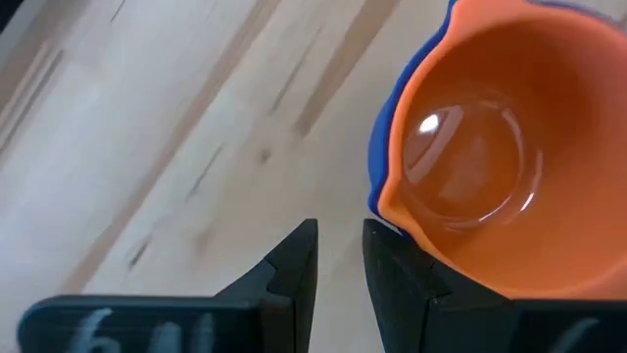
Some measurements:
How far must the end effector travel sideways and vertically to aim directly at the orange cup at (504, 194), in centimeters? Round it.
Right: 7 cm / up: 1 cm
